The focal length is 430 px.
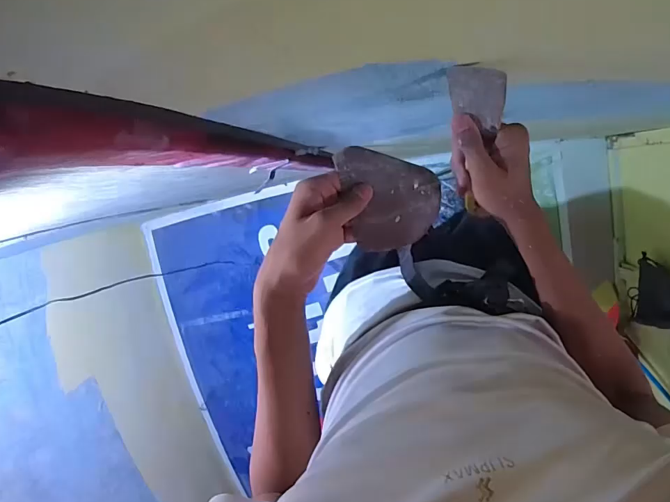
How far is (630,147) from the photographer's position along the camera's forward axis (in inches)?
59.63

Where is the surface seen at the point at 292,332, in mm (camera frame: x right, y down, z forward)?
(-40, 72, 383)

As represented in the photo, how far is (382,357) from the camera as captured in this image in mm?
364

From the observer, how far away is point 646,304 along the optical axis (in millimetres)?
1386

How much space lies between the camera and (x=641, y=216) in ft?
4.896

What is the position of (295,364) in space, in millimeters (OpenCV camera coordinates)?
(-39, 104, 390)

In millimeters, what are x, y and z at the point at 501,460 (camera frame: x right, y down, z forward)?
(84, 112, 195)

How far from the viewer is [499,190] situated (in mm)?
362

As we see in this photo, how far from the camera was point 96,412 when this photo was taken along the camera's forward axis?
1.576 metres

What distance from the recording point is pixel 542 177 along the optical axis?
1766mm

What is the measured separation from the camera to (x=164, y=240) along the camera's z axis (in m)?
2.254

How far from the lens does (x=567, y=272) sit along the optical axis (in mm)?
376

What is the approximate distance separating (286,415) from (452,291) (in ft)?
0.667
